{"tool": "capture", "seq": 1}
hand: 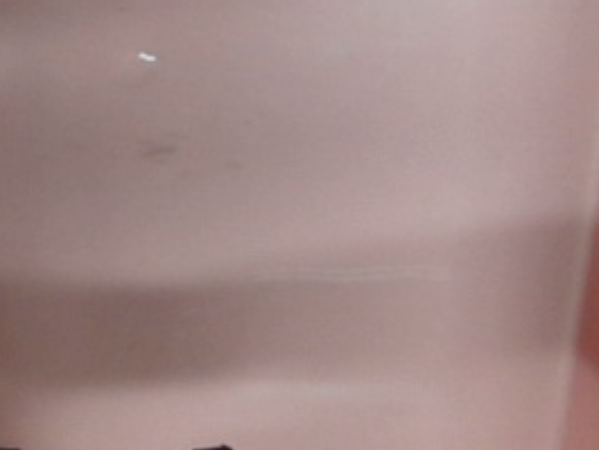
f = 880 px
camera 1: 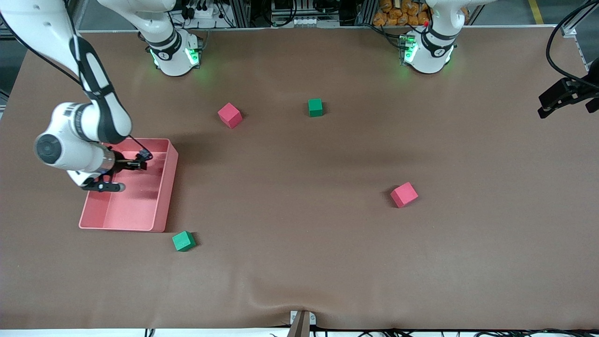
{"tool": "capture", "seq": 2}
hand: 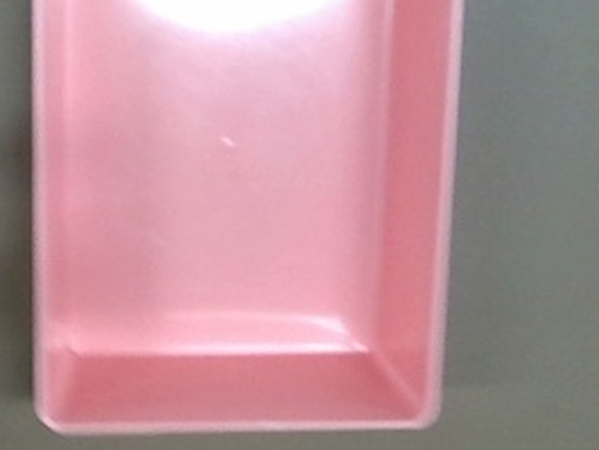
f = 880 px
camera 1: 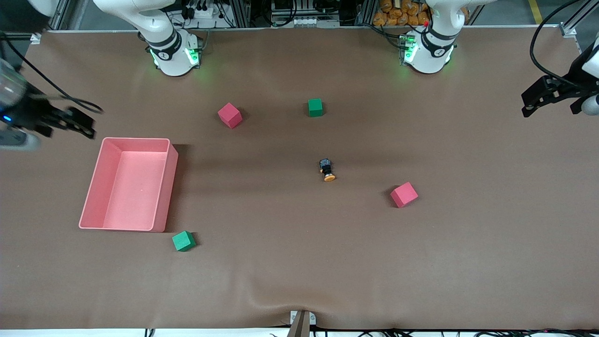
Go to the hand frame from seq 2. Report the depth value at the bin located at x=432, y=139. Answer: It's roughly 55.1 cm from the lens.
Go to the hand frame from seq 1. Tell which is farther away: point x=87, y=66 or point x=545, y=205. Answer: Point x=545, y=205 is deeper.
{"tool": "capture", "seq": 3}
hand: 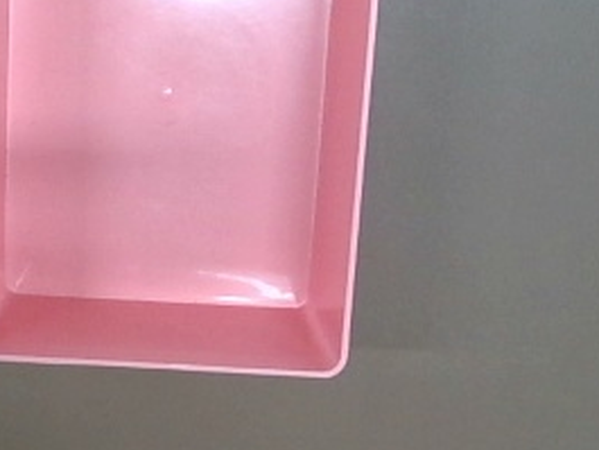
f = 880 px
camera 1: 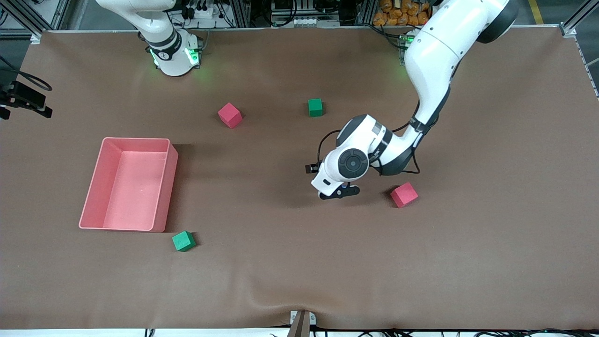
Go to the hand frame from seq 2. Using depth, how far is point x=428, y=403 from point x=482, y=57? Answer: They're about 23.5 cm apart.
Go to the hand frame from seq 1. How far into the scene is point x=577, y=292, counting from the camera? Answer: 23.5 cm.
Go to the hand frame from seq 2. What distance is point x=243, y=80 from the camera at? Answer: Its depth is about 58.8 cm.
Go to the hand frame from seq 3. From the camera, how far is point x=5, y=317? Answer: It's roughly 57.4 cm from the lens.
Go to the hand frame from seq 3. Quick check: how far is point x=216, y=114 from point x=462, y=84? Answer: That's roughly 17.1 cm.
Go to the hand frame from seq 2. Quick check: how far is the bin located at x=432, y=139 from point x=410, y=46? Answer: ~6.6 cm
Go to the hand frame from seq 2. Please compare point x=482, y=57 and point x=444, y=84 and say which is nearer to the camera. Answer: It's point x=444, y=84.
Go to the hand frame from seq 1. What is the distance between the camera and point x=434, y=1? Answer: Somewhere near 20.0 cm.
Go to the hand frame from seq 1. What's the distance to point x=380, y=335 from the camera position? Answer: Close to 23.6 cm.
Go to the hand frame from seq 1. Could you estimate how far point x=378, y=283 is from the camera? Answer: 22.9 cm or so.
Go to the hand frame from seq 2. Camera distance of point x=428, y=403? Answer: 56.4 cm or so.
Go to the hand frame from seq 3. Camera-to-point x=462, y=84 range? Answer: I'd estimate 62.0 cm.
